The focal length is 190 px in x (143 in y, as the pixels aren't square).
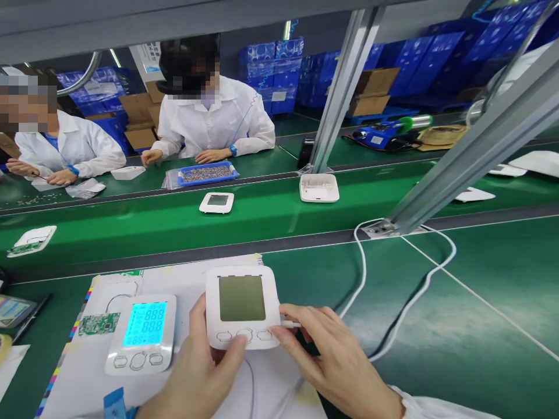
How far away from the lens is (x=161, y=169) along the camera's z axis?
851mm

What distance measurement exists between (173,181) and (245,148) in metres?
0.390

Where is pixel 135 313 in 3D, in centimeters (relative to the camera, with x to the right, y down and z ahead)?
(-23.4, 23.4, 25.4)

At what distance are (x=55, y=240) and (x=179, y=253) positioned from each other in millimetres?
399

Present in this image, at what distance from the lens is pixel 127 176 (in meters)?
0.637

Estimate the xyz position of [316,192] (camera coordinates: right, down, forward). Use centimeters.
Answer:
(10.3, -6.7, 61.8)

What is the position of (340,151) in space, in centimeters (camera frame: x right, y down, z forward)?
(28.1, -38.0, 106.9)

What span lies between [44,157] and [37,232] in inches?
25.05

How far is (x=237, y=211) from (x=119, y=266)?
1.116ft

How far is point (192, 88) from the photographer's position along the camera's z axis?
53.2cm

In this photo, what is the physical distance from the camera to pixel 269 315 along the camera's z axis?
246 millimetres

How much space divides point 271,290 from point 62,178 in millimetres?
971

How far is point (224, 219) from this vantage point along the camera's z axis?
0.499 m

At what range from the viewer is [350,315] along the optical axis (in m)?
0.346

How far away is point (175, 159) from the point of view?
3.146 ft

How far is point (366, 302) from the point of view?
369mm

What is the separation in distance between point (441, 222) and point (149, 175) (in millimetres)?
1036

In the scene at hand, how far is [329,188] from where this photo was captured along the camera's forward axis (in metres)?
0.636
